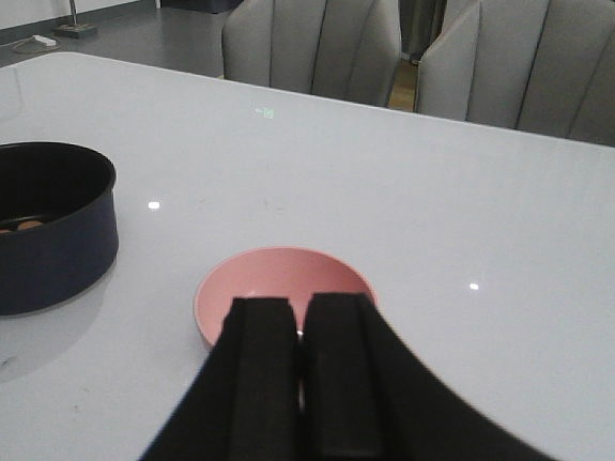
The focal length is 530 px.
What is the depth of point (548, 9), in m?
1.170
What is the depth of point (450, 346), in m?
0.434
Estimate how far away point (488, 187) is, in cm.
67.4
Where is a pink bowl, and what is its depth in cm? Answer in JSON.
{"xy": [292, 273], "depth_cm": 43.8}
